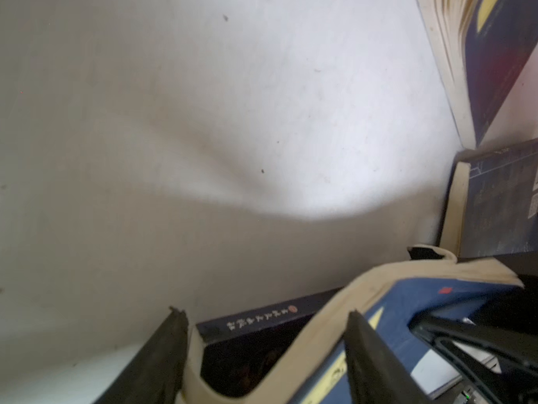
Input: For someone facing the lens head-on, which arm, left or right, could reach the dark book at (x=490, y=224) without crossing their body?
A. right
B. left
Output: B.
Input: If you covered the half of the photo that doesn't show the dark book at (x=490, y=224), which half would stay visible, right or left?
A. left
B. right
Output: B.
